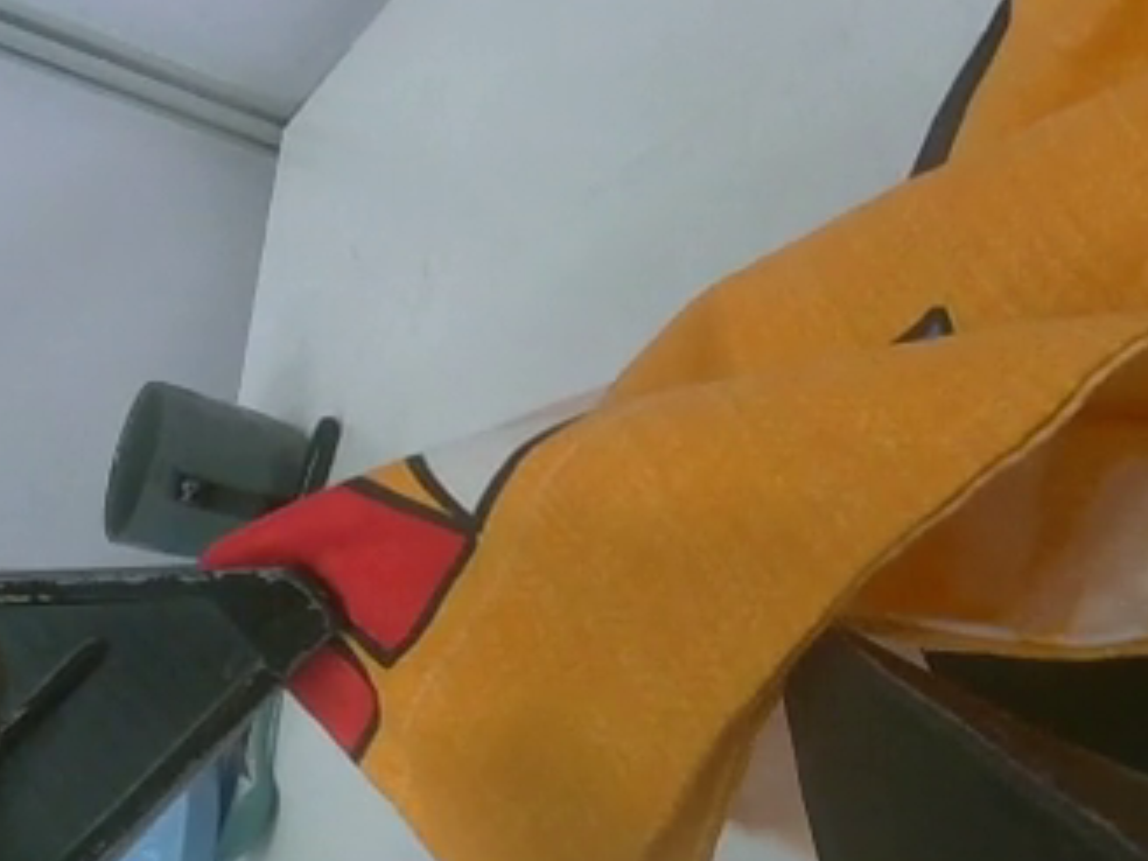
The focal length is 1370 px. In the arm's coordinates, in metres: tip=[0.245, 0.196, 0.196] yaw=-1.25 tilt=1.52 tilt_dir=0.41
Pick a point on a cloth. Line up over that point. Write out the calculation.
Cloth: pixel (964, 484)
Where the gripper would land: (629, 703)
Offset right in the picture ~ 0.047 m
Offset up in the picture ~ 0.005 m
Picture right, in the arm's axes = (cos(yaw), sin(yaw)) = (cos(-1.25), sin(-1.25)) = (0.315, -0.949)
Picture up, in the arm's axes = (-sin(yaw), cos(yaw)) = (0.949, 0.315)
Move = offset right * picture right + offset up * picture up = 0.047 * (0.315, -0.949) + 0.005 * (0.949, 0.315) = (0.020, -0.043) m
Goal = tip + move = (0.245, 0.196) + (0.020, -0.043) = (0.265, 0.153) m
Length of the move = sqrt(0.020**2 + (-0.043)**2) = 0.047 m
Lined up already (within 0.02 m)? 0.047 >= 0.02, so no
